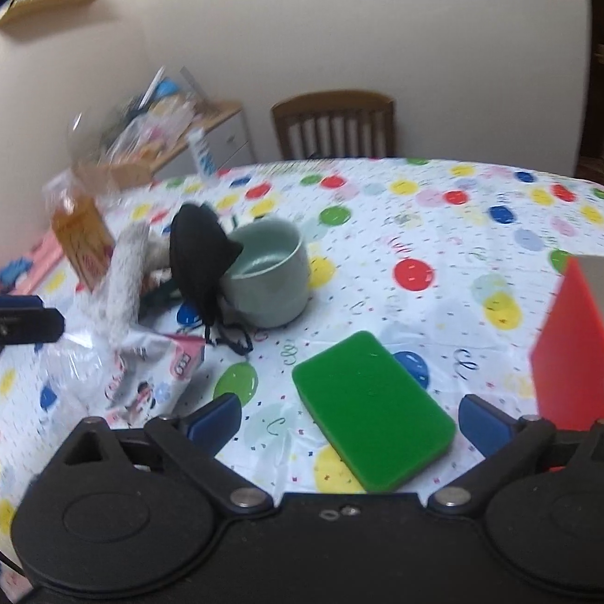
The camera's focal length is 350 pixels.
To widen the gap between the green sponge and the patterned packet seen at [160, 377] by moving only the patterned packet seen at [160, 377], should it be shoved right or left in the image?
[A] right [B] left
B
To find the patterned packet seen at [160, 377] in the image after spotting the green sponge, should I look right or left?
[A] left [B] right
A
